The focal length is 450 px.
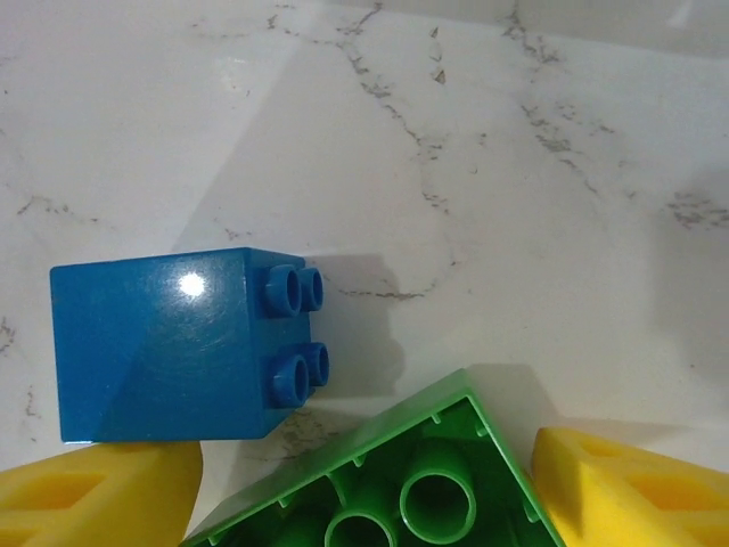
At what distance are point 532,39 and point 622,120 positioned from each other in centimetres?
2.6

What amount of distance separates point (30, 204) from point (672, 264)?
0.154 meters

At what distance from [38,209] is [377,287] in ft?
0.301

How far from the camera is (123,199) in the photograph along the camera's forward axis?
0.367 feet

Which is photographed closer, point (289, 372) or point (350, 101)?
point (289, 372)

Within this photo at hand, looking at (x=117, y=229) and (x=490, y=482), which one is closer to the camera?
(x=490, y=482)

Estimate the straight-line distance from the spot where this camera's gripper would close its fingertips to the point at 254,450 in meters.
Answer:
0.029

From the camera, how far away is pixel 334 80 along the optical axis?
0.103 metres

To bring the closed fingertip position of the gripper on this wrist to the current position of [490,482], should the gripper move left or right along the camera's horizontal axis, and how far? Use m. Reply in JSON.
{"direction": "right", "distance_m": 0.025}

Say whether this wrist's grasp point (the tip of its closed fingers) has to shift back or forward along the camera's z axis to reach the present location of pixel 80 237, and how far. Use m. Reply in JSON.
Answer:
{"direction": "forward", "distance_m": 0.021}

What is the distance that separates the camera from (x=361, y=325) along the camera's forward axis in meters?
0.101

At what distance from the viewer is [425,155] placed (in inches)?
3.90

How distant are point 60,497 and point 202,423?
2.5cm

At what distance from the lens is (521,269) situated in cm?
9.5

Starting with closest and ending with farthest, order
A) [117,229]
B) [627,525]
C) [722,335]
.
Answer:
[627,525] < [722,335] < [117,229]

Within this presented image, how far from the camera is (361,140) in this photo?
0.333ft

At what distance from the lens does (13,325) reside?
11.7 cm

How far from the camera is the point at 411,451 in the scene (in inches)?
3.51

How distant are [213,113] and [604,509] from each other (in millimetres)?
112

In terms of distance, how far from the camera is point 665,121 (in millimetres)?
91

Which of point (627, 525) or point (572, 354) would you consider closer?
point (627, 525)

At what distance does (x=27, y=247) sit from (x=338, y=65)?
0.093 m

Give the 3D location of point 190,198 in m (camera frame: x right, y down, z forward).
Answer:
(-0.042, -0.019, 0.109)

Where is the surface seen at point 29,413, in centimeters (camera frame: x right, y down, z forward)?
(-8.8, 3.6, 11.6)

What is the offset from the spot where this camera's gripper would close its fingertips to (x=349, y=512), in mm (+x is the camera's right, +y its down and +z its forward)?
(-3, 5, -15)

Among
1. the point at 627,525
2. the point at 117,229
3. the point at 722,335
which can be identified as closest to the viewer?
the point at 627,525

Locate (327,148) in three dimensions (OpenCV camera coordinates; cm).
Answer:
(-0.8, -3.0, 10.3)
